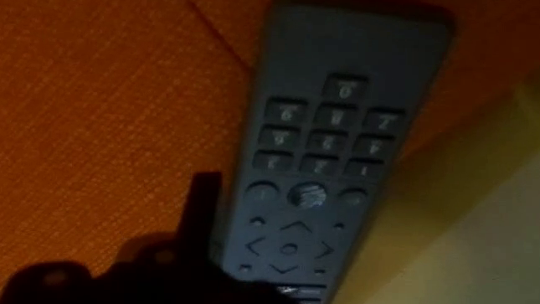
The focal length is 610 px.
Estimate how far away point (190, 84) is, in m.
0.197
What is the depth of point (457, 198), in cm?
23.6
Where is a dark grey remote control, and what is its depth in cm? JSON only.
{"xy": [355, 50], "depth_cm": 15.8}
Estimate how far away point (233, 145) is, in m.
0.205
